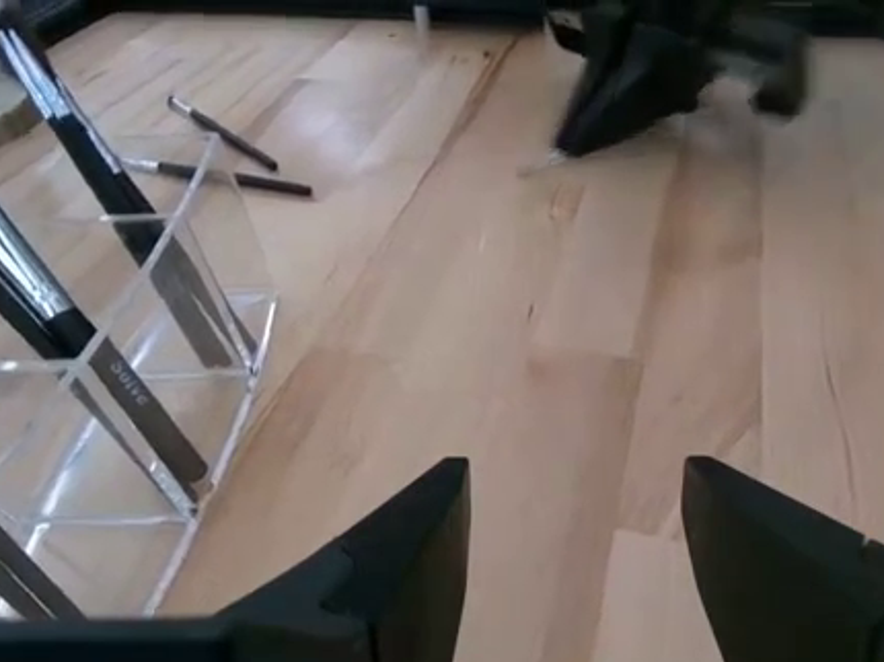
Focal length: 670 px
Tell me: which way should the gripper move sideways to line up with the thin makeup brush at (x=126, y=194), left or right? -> left
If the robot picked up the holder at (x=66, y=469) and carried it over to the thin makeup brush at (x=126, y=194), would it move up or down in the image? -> up
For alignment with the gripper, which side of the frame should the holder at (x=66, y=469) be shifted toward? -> right
